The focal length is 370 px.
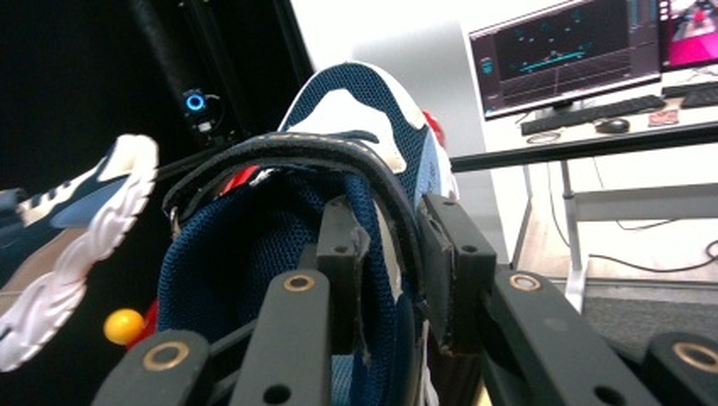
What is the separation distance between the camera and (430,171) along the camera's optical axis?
0.471ft

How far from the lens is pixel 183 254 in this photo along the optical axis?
0.099 m

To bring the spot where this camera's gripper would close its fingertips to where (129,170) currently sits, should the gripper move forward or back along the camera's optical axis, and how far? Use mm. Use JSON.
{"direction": "forward", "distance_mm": 218}

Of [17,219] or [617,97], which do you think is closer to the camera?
[17,219]

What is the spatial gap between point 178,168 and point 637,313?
1774mm

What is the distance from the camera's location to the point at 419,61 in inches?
62.18

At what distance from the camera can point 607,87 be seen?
1.370 metres

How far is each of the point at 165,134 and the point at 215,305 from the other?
1.367 meters

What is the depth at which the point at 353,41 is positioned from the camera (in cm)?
165.7

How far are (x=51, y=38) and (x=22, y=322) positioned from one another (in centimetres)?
108.4

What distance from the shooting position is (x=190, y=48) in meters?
1.380

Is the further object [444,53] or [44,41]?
[444,53]

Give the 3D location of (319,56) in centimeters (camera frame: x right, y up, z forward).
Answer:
(-18.7, 70.0, 176.2)

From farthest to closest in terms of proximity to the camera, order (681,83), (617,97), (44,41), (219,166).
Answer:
(617,97) > (681,83) > (44,41) > (219,166)

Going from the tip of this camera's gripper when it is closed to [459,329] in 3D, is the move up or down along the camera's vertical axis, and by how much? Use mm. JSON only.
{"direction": "down", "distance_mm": 20}

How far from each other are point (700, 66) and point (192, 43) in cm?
180.5

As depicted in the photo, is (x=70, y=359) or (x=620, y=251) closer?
(x=70, y=359)

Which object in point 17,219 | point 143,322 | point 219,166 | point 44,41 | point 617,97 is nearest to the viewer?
point 219,166

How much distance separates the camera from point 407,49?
5.176ft

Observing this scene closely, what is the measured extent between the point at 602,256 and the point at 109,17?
219.9 centimetres

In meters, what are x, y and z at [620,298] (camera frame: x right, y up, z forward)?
(1.060, -0.389, 1.474)

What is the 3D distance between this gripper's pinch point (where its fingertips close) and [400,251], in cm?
1.6

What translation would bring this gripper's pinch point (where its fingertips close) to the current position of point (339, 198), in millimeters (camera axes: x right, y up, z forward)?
(-14, 8, -4)

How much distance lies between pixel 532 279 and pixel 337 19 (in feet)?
5.831

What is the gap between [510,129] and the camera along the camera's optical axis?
1.511 meters

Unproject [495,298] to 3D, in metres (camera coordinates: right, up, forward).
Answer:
(0.026, -0.018, 0.070)

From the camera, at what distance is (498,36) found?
141.0 cm
